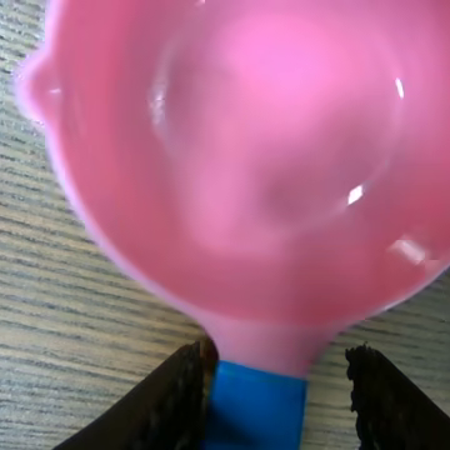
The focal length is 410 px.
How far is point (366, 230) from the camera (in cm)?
8.7
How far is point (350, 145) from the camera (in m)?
0.092
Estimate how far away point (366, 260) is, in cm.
8.2
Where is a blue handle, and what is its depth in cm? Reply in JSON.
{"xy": [255, 411], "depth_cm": 7.3}
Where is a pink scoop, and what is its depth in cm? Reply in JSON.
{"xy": [294, 145], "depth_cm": 9.1}
